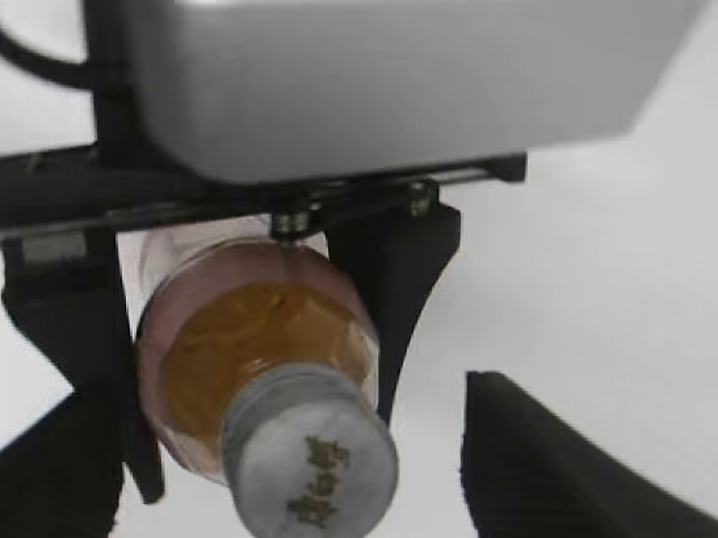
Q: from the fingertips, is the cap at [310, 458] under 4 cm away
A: yep
